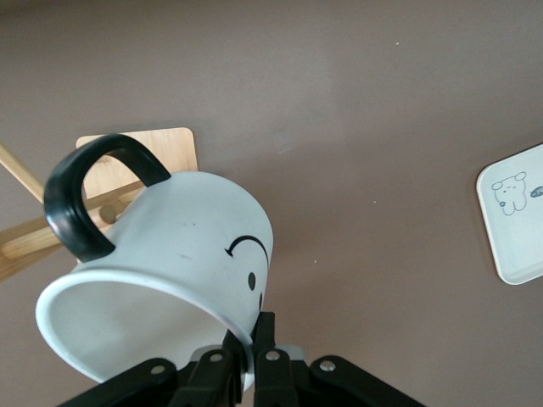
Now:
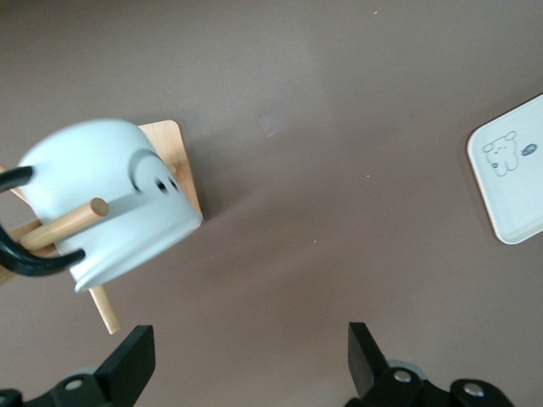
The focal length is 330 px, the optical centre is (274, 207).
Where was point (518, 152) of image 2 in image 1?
[527, 193]
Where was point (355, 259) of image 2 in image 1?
[354, 283]
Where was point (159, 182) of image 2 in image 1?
moved
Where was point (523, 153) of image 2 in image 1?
[532, 194]
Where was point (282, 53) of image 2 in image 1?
[302, 74]
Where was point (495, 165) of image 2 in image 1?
[503, 204]
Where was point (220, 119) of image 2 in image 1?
[234, 131]
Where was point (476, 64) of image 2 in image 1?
[492, 102]
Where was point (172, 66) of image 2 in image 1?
[193, 75]
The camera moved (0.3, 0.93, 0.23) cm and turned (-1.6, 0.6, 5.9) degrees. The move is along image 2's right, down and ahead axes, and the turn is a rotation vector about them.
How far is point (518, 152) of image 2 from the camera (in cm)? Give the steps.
In image 1: (527, 193)
Lens distortion: small
With the camera's turn undone = (527, 193) rotated by (1.6, -0.6, -5.9) degrees = (519, 158)
Shift in y = 158 − 152 = 6 px, too small to triangulate
Depth by eye ≈ 53.2 cm
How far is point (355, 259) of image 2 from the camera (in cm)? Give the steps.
In image 1: (354, 283)
Lens distortion: small
With the camera's turn undone = (354, 283) rotated by (1.6, -0.6, -5.9) degrees = (357, 265)
Shift in y = 265 − 259 = 6 px, too small to triangulate
Depth by eye ≈ 54.0 cm
